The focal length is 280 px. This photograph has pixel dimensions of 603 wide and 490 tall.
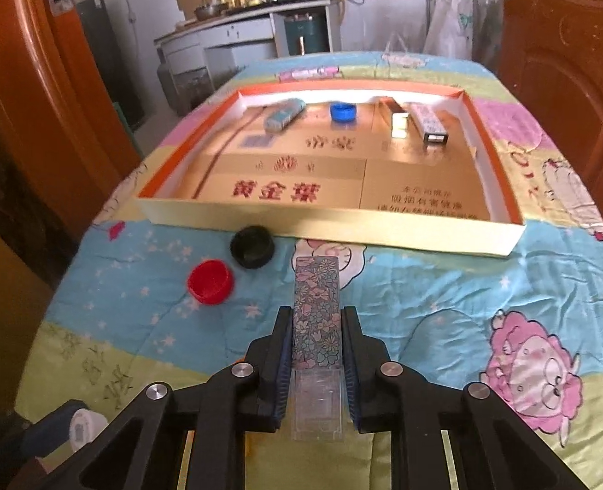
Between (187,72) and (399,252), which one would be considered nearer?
(399,252)

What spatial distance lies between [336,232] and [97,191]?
0.291m

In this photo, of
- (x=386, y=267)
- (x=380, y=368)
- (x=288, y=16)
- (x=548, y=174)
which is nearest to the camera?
(x=380, y=368)

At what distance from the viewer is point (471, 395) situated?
0.060 meters

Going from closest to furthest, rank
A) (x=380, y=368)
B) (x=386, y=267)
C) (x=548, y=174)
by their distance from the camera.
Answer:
(x=380, y=368) → (x=386, y=267) → (x=548, y=174)

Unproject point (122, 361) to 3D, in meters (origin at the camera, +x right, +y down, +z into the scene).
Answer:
(-0.126, 0.081, 0.158)

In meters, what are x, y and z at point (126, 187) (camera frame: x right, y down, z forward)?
(-0.211, -0.067, 0.290)

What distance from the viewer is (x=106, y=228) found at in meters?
0.252

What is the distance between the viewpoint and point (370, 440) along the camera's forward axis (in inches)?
4.42

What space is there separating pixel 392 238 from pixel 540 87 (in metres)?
0.793

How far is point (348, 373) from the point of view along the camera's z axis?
0.283 ft

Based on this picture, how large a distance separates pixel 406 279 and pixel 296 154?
0.504 feet

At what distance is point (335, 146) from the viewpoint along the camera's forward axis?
0.830ft

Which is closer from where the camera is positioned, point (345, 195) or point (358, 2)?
point (345, 195)

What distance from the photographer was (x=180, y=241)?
0.220m

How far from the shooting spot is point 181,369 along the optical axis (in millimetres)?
153

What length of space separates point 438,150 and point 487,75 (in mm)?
366

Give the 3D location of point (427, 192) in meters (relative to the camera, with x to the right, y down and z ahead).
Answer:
(0.098, -0.041, 0.205)

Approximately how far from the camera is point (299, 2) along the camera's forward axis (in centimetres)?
112.4

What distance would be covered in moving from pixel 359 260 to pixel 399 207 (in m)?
0.057

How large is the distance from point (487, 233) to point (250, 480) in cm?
19.4

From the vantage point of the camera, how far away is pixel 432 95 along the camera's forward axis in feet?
0.920

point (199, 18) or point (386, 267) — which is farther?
point (199, 18)
